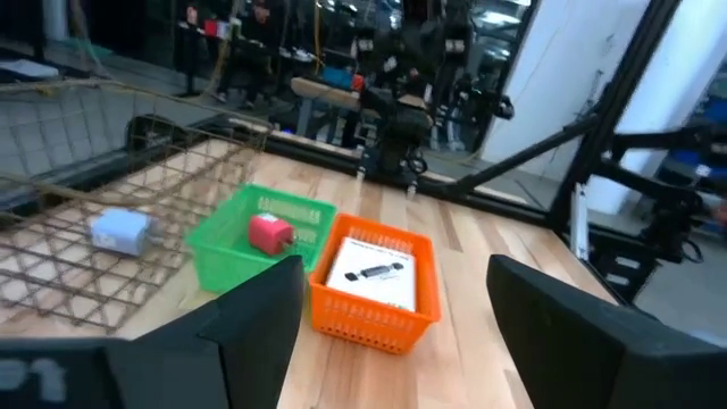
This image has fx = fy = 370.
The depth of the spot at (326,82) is 7.7 feet.
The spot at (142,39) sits 15.1 feet from the camera.
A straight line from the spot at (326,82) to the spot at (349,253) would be 7.0 feet long.
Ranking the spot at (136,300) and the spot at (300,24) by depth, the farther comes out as the spot at (300,24).
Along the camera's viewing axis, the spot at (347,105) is 7.4 feet out.
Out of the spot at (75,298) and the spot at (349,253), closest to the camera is the spot at (75,298).
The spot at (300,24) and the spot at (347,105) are 7.2 feet apart.
